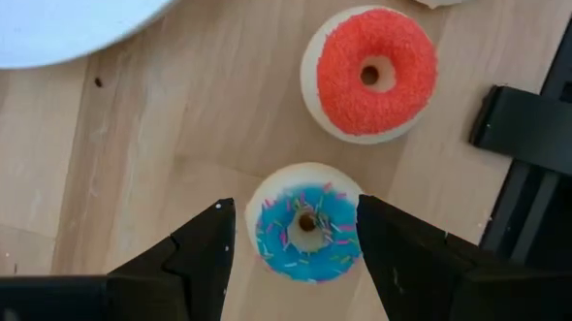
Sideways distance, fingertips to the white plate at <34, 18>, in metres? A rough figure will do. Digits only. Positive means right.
-0.10
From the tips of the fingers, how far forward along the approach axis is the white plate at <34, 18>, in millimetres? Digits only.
40
